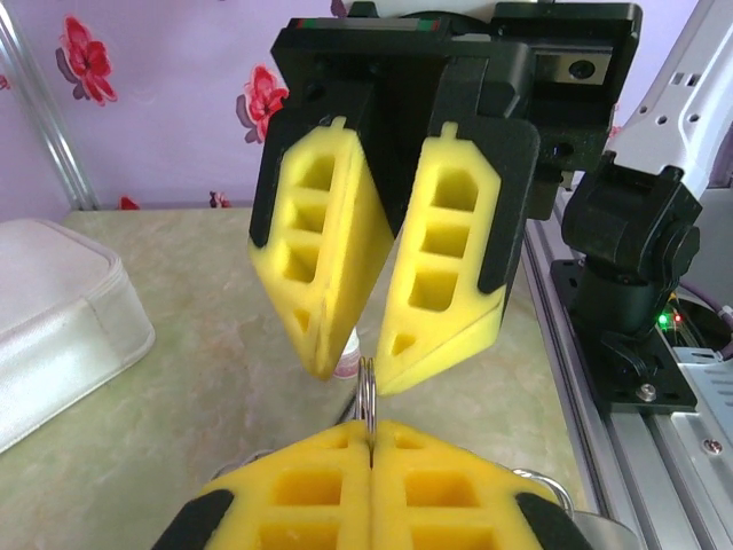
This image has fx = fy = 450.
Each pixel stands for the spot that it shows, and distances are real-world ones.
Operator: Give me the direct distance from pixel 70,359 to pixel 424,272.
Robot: roughly 38.2 centimeters
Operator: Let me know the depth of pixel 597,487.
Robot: About 29.8 centimeters.
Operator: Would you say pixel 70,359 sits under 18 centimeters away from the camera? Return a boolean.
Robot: false
